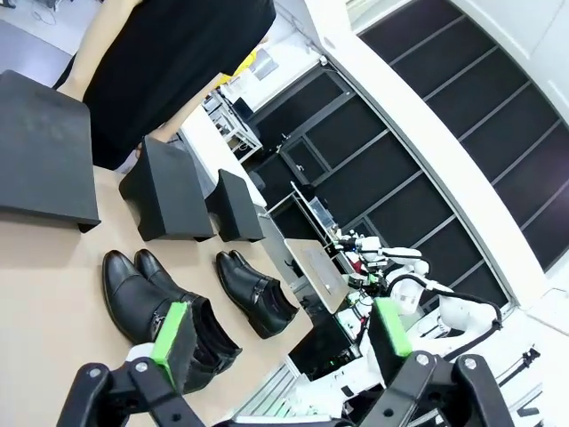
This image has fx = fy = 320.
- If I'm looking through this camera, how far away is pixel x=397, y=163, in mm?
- Estimated at 4573 millimetres.
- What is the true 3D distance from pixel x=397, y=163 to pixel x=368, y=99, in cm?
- It comes to 113.6 centimetres.
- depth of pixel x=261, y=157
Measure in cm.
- It's 538.9 centimetres away.
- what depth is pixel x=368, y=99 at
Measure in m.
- About 4.753 metres.
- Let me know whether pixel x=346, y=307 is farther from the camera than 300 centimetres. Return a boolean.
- False
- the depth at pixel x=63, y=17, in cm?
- It's 227.5 centimetres away.
